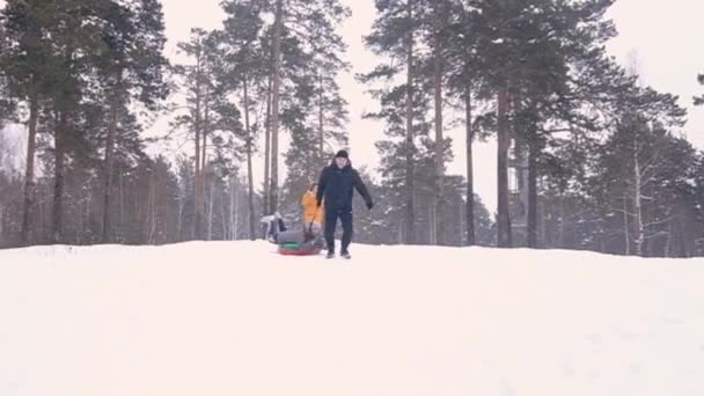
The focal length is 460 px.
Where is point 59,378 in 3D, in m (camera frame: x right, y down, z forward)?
(-2.26, 1.39, 3.55)

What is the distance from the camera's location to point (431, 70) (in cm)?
1923

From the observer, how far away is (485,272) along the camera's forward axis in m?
6.64

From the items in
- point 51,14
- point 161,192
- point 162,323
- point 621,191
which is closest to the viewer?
point 162,323

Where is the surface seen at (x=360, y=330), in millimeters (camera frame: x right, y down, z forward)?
(84, 1286, 4453)

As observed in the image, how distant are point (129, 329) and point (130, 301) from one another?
33.0 inches

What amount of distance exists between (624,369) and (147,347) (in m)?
4.10

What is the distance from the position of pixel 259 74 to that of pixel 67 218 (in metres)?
17.7

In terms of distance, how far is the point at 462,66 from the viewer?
16.9 meters

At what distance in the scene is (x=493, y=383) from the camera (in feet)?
11.9

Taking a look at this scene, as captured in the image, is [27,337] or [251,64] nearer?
[27,337]

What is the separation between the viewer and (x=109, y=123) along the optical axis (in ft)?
67.4

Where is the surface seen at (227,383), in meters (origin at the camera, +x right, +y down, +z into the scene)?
(-0.96, 1.43, 3.54)

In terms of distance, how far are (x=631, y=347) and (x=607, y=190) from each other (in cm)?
1665

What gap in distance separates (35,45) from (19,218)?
26.3 m

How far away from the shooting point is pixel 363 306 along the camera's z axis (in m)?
5.10

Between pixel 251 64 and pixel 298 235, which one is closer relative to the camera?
pixel 298 235

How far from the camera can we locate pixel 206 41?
25.2 m

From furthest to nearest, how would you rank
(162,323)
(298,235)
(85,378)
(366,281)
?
(298,235), (366,281), (162,323), (85,378)

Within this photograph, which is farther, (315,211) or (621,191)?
(621,191)

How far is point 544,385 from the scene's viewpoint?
3639 mm

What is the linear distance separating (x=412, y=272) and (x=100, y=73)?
13941 mm

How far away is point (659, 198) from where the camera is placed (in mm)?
32375
